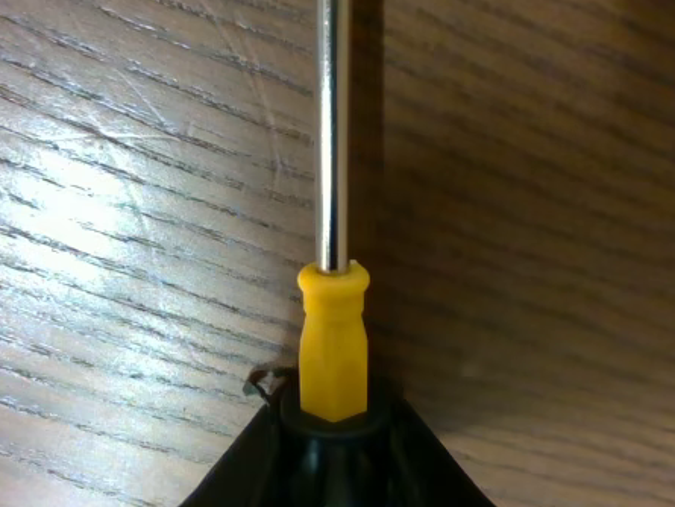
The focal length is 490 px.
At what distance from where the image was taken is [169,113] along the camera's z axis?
2.79 inches

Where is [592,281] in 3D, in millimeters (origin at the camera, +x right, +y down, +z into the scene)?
(42, 5, 81)

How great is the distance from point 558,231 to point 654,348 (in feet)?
0.10

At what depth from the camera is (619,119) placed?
0.07m

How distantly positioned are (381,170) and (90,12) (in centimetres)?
4.5

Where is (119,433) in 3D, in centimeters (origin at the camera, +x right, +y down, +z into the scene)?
(-4.3, 3.5, 9.5)

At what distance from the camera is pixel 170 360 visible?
0.290 ft

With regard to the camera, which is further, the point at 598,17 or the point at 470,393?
the point at 470,393

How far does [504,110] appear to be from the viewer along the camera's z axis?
0.07 metres

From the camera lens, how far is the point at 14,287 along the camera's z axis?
83 millimetres

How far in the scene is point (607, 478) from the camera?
0.326ft

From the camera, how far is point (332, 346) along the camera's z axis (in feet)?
0.25

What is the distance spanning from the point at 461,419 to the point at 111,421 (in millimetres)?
68

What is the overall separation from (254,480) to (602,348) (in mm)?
63

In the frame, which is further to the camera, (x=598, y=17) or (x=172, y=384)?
(x=172, y=384)

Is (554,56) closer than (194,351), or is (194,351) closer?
(554,56)

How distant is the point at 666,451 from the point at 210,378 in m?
0.09

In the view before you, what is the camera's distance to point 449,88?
0.07m

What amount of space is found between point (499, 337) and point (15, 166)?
0.08m

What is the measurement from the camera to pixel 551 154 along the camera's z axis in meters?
0.07

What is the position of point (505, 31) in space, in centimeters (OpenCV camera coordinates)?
(2.3, -3.0, 6.6)
